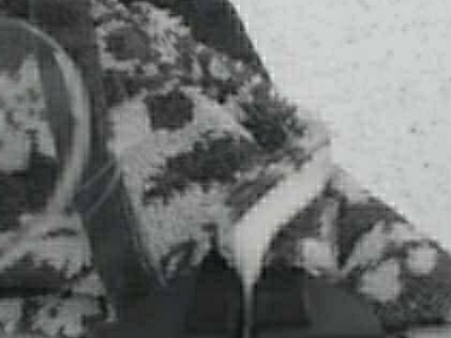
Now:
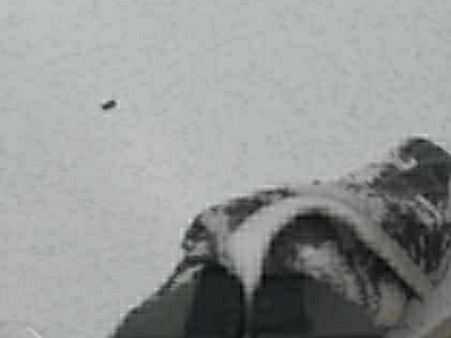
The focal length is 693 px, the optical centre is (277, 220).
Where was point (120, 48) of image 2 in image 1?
out of view
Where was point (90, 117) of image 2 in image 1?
out of view
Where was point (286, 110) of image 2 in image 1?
out of view
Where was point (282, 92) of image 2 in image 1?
out of view
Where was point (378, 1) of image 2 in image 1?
out of view
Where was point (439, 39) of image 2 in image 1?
out of view
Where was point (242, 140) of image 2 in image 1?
out of view
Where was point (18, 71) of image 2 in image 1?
out of view
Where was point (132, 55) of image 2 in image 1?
out of view
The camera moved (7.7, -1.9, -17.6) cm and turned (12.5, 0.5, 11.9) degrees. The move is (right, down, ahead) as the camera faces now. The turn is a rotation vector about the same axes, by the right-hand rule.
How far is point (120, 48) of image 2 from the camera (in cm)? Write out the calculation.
Same point in image 1: out of view, so can't triangulate
Estimated depth ≈ 47.9 cm
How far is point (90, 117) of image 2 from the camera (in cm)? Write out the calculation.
Same point in image 1: out of view, so can't triangulate
Estimated depth ≈ 45.1 cm
